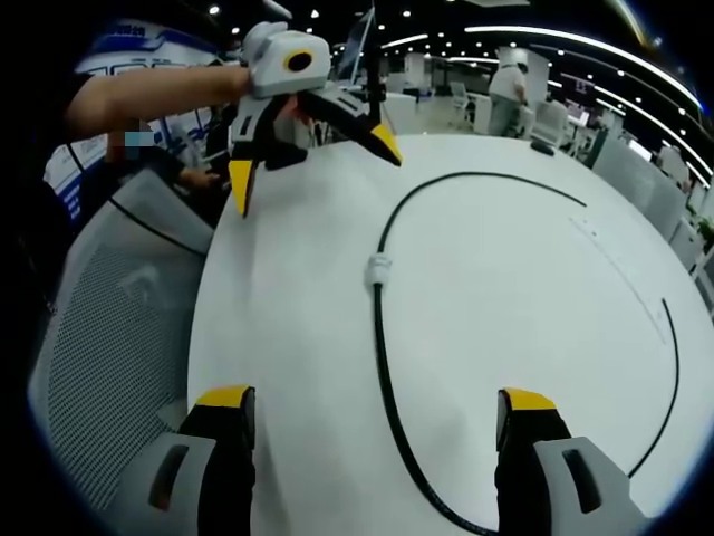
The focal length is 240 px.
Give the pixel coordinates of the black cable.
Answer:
(377, 335)

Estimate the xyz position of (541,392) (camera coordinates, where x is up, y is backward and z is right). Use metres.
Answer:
(-0.092, -0.134, 0.141)

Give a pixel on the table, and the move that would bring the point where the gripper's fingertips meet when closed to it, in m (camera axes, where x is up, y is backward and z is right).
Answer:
(502, 290), offset (0.049, -0.080, 0.131)

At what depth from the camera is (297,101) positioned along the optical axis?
0.203 metres

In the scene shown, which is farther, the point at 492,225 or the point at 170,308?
the point at 492,225

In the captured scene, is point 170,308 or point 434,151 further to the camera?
point 434,151

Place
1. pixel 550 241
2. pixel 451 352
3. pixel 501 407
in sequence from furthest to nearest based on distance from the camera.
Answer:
1. pixel 550 241
2. pixel 451 352
3. pixel 501 407

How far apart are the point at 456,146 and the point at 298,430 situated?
0.644 m

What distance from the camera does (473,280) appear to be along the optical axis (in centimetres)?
21.6

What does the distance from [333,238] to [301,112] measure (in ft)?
0.518

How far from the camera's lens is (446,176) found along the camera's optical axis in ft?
1.216

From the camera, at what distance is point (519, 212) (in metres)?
0.299

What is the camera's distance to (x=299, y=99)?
201 mm

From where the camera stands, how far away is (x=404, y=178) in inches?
14.66

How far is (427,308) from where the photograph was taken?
0.653 ft

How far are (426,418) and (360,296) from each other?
118 mm

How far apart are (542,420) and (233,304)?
25.5 centimetres

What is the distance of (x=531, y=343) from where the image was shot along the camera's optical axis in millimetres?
165

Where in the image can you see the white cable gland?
[379,268]

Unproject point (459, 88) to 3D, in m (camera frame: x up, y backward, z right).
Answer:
(3.713, -3.267, 1.834)
